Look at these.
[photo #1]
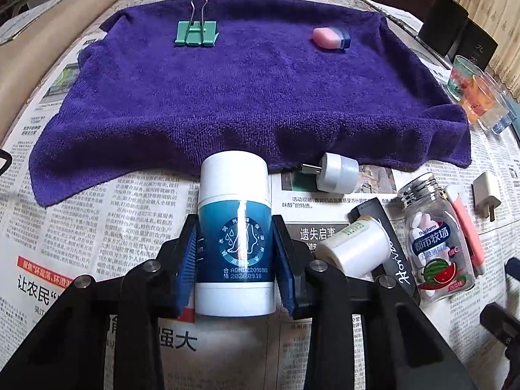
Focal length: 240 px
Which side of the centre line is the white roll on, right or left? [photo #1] right
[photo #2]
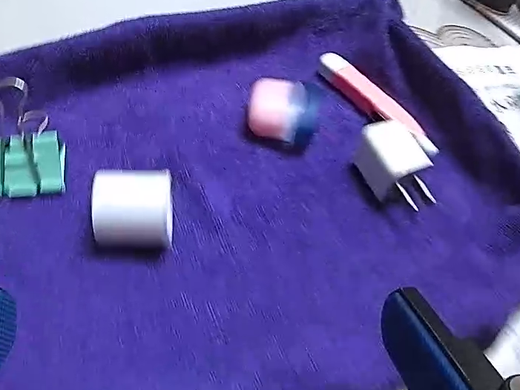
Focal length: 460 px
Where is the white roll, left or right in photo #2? left
